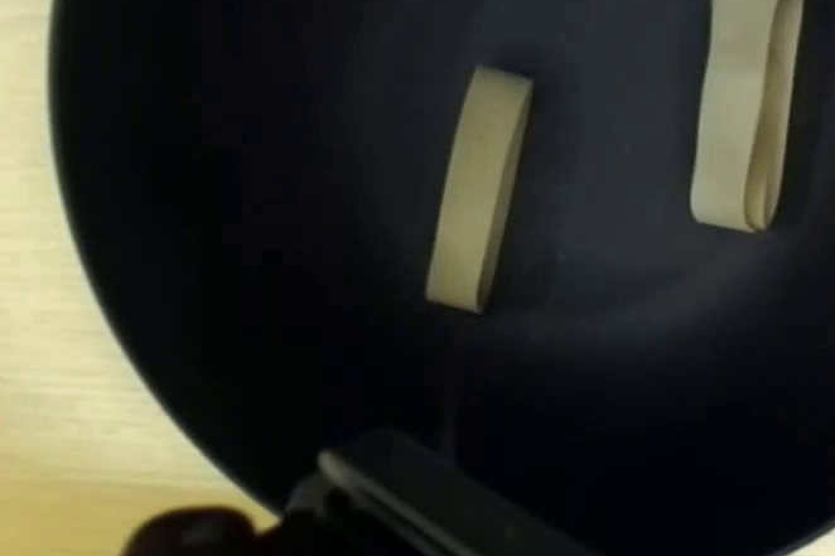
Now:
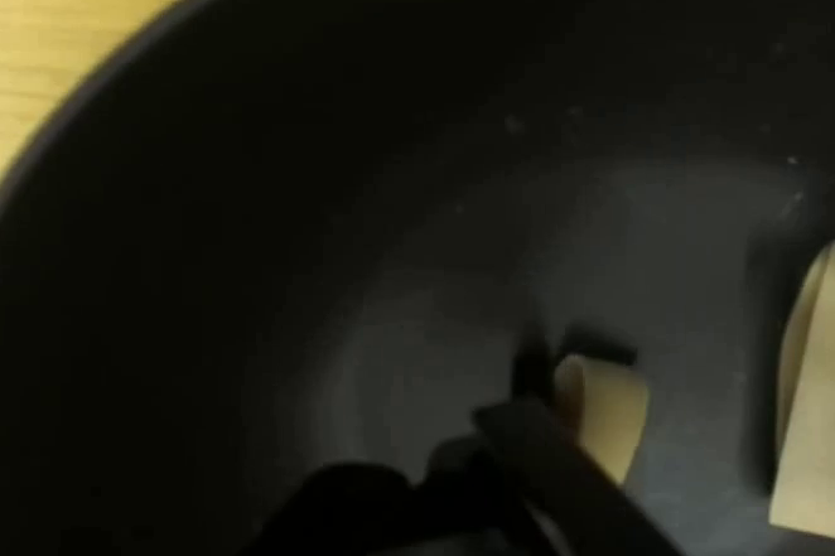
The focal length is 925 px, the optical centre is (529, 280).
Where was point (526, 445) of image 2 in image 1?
on the gripper
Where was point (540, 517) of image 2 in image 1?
on the gripper
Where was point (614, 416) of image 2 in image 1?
[489, 92]
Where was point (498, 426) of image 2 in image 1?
on the gripper
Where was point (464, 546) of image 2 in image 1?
on the gripper
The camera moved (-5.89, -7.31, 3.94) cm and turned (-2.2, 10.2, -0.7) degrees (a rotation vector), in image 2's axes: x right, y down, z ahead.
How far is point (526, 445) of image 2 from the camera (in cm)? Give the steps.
Match in image 1: it moves with the camera, so can't triangulate
Depth ≈ 11.7 cm
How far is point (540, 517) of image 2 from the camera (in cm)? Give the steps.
Match in image 1: it moves with the camera, so can't triangulate
Depth ≈ 10.2 cm
